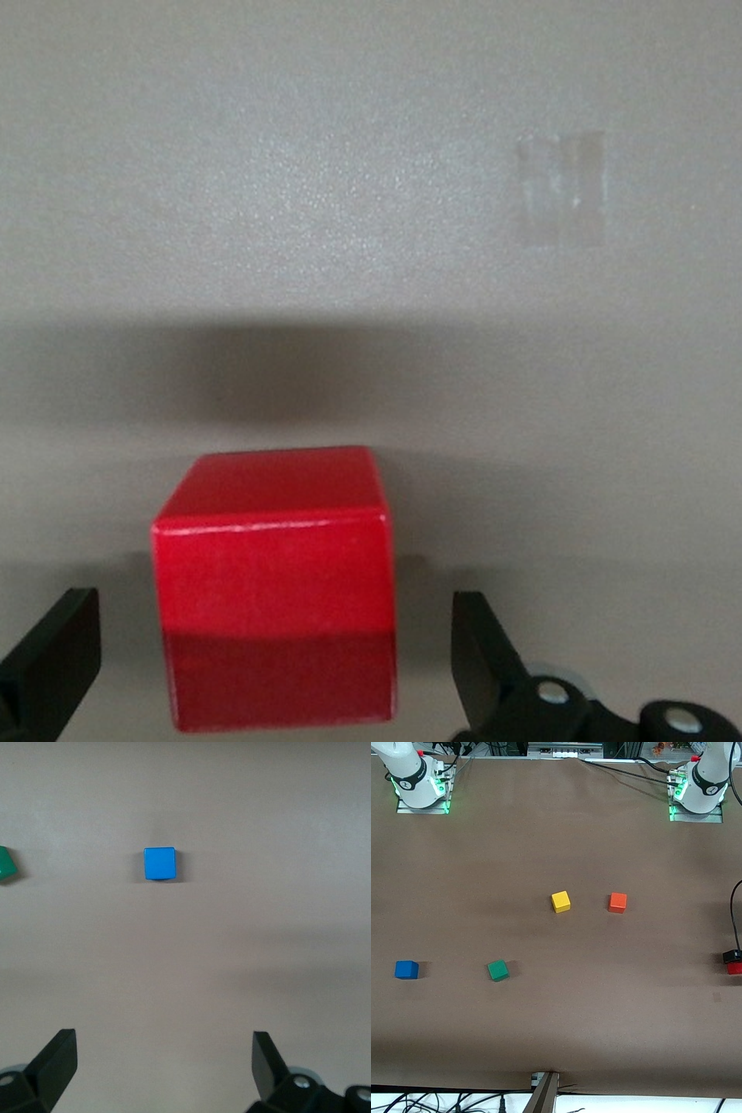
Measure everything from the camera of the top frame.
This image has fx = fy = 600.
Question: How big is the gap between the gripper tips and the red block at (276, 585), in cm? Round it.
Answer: Around 4 cm.

